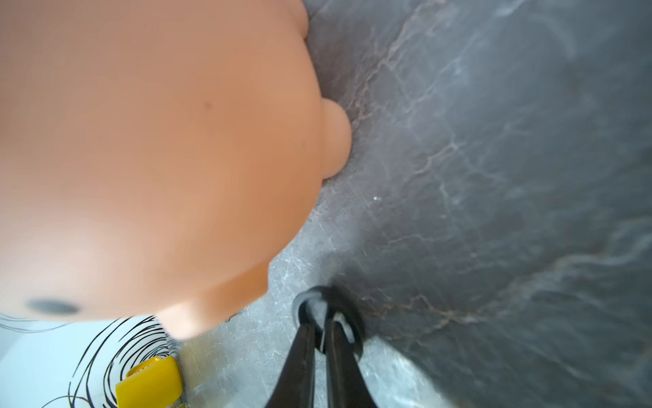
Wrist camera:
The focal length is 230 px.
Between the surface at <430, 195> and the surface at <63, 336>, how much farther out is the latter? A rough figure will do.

About 44 cm.

